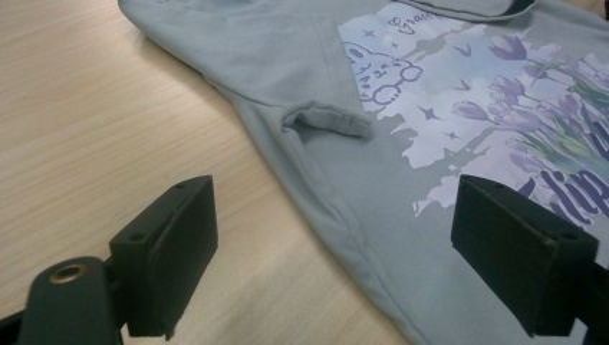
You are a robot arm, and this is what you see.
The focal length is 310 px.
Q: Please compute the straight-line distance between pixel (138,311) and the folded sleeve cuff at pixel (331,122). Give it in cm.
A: 13.8 centimetres
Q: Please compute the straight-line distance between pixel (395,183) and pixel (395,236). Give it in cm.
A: 3.2 centimetres
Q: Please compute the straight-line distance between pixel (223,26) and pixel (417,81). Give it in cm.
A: 15.1 centimetres
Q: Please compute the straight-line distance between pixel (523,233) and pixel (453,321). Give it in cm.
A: 7.2 centimetres
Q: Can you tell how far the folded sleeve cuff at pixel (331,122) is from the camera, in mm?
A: 180 millimetres
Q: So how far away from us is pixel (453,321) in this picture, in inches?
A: 4.9 inches
